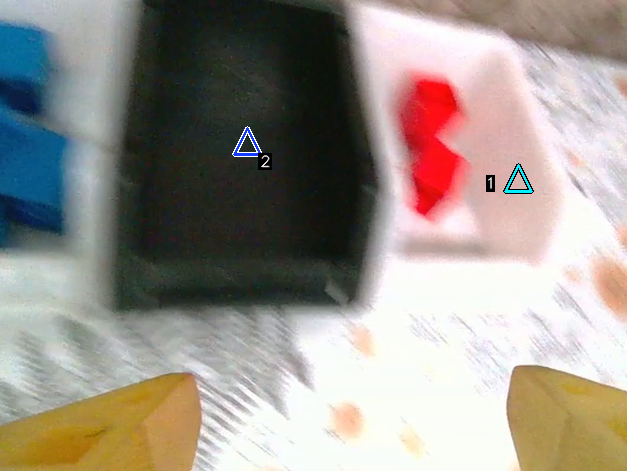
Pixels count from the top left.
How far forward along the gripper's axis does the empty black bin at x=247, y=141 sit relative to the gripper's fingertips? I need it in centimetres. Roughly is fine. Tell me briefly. 22 cm along the approach axis.
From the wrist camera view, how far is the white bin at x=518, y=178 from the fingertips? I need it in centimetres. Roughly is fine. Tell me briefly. The gap is 24 cm.
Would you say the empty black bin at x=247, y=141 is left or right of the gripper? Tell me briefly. That's left.
